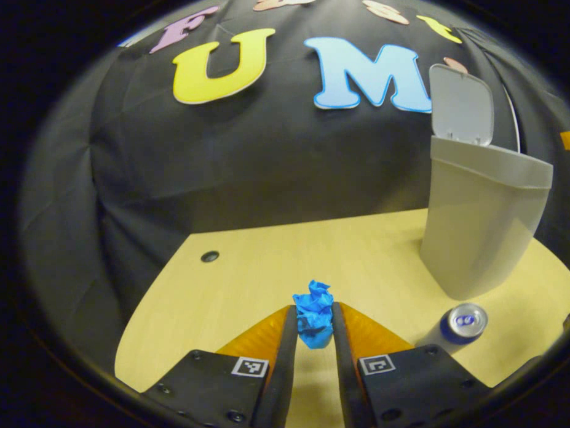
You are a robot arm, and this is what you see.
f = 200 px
Operator: Does the camera see the spot at x=192, y=236 at a greater distance than the spot at x=339, y=201?
Robot: yes
Operator: Estimate the camera's range to the desktop seen at x=262, y=265. (in cm) A rough figure will do.
Robot: Close to 41 centimetres.
Operator: Of the two, the spot at x=233, y=291 and the garbage bin seen at x=480, y=221, which one is farther back?
Robot: The more distant is the spot at x=233, y=291.
Operator: Farther one, the spot at x=371, y=173 or the spot at x=293, y=99?
Robot: My answer is the spot at x=371, y=173.
Operator: the depth at the spot at x=206, y=93 in cm? A rough figure will do.
Robot: About 38 centimetres.
Operator: The garbage bin seen at x=480, y=221 from the desktop seen at x=262, y=265, distance in cm? A rough figure will do.
Robot: Best guess: 40 centimetres.
Operator: Guess how far the spot at x=257, y=173 is from the lens. (in cm) A rough figure will do.
Robot: I'd estimate 48 centimetres.
